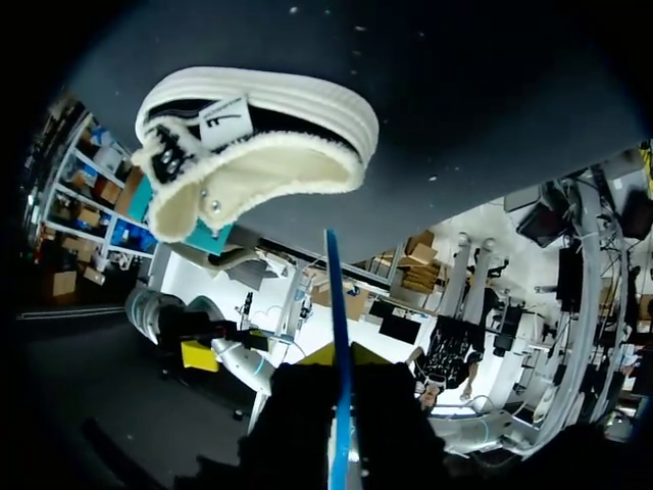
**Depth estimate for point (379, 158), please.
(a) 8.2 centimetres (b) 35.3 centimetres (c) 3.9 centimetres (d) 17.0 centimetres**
d

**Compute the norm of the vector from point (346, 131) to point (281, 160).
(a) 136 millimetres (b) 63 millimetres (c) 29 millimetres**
b

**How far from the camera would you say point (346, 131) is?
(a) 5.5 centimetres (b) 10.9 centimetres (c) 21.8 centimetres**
b

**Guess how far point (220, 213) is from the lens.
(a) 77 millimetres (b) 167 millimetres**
b

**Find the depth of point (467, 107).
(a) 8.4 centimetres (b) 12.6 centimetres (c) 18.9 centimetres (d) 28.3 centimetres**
a

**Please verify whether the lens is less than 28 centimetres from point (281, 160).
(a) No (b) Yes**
b

